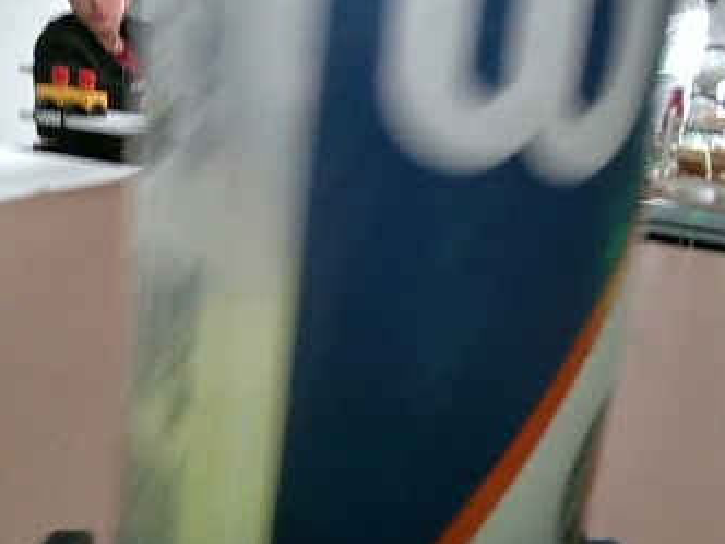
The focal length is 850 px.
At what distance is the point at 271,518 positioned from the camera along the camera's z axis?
0.099m

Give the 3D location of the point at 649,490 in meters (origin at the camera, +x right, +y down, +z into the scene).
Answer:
(0.135, 0.103, 0.394)

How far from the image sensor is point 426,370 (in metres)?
0.094

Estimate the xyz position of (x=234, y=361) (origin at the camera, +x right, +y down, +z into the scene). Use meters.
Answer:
(-0.014, 0.010, 0.096)

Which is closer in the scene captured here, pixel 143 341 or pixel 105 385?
pixel 143 341

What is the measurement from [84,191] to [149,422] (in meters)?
0.931

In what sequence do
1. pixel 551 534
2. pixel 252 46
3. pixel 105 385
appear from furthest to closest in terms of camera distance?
pixel 105 385
pixel 551 534
pixel 252 46

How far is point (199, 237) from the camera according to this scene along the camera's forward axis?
95mm

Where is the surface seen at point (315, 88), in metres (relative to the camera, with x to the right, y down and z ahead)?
(-0.005, -0.019, 0.086)

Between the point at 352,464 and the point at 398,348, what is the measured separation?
15mm

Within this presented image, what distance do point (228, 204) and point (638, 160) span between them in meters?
0.049

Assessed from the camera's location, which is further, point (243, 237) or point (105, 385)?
point (105, 385)

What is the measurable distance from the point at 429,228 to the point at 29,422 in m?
0.347

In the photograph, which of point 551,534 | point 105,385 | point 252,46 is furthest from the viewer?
point 105,385

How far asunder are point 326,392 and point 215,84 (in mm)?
35

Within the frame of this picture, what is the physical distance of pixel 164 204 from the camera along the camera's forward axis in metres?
0.098

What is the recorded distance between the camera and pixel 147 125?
0.101 meters

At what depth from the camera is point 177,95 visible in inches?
3.71

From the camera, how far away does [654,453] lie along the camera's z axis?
0.439 metres

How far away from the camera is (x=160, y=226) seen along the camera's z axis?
9.9 cm

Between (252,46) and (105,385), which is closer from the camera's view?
(252,46)

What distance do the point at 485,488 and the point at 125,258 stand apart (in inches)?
25.28

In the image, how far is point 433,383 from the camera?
95 millimetres
